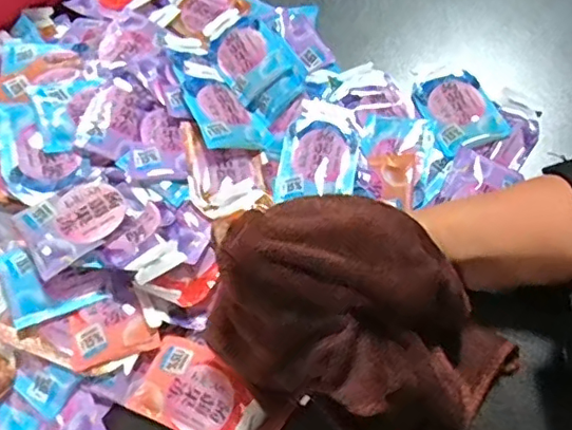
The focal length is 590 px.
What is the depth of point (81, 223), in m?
0.34
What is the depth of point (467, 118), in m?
0.40
